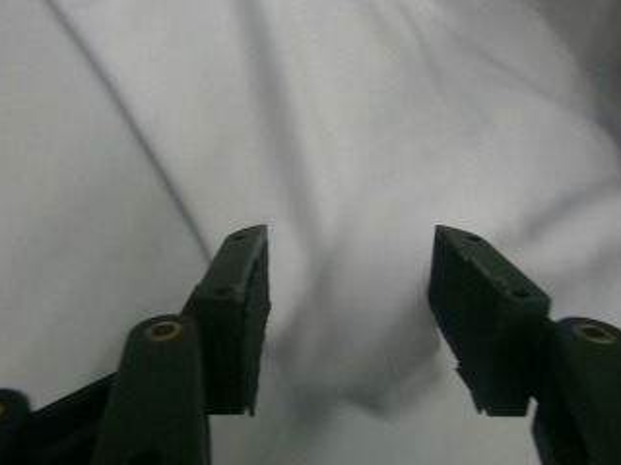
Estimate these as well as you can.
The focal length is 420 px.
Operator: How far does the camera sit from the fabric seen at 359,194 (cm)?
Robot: The fabric seen at 359,194 sits about 17.2 centimeters away.
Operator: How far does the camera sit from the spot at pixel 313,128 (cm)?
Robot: The spot at pixel 313,128 sits about 17.8 centimeters away.
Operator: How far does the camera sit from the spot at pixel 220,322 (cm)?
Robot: The spot at pixel 220,322 sits about 7.2 centimeters away.
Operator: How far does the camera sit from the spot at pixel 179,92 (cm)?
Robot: The spot at pixel 179,92 sits about 17.8 centimeters away.
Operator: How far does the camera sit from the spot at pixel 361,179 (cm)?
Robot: The spot at pixel 361,179 sits about 17.4 centimeters away.
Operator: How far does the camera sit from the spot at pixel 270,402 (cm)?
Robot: The spot at pixel 270,402 sits about 14.6 centimeters away.
